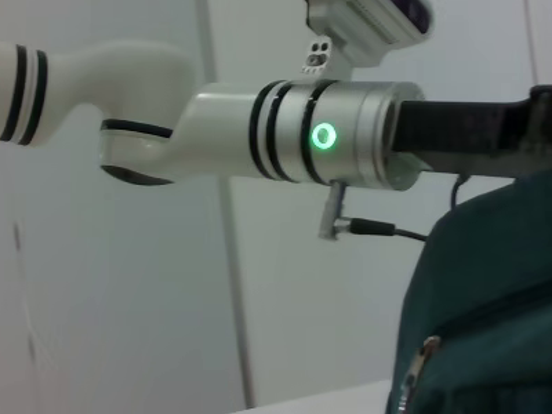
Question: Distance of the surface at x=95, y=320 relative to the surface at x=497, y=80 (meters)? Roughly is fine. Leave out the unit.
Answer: 0.9

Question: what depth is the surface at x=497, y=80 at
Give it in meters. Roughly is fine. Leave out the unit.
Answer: 0.8

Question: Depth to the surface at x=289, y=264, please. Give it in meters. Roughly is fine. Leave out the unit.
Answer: 1.3

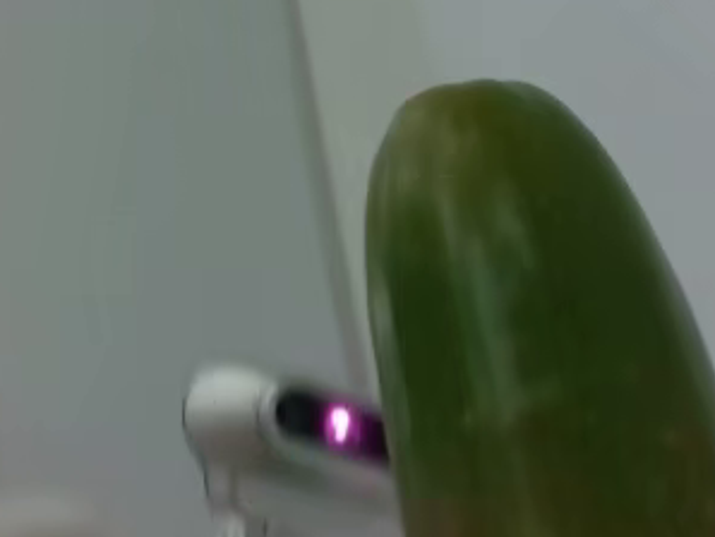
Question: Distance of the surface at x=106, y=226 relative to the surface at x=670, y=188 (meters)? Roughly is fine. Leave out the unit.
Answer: 0.7

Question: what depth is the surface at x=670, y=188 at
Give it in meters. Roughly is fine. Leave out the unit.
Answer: 0.8

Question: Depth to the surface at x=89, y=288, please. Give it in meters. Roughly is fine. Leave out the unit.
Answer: 1.4

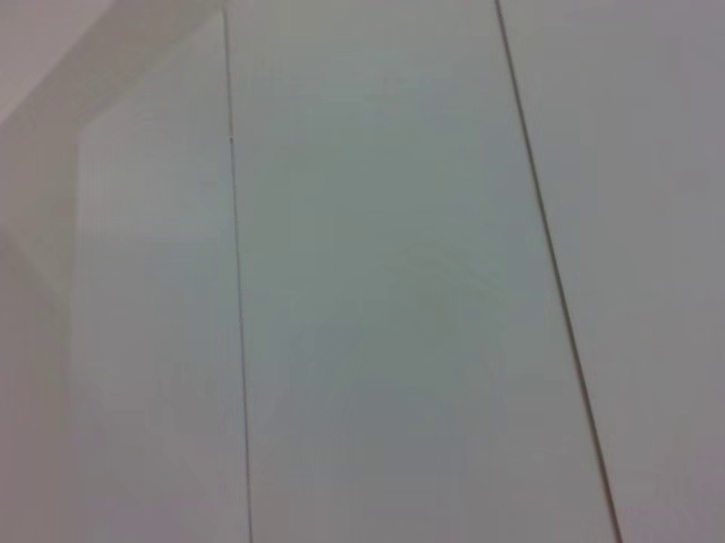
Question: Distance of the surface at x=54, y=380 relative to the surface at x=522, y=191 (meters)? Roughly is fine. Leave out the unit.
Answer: 0.8

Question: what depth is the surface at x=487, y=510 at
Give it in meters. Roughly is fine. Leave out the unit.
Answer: 0.5

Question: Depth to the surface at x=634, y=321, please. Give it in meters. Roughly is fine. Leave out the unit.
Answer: 0.5

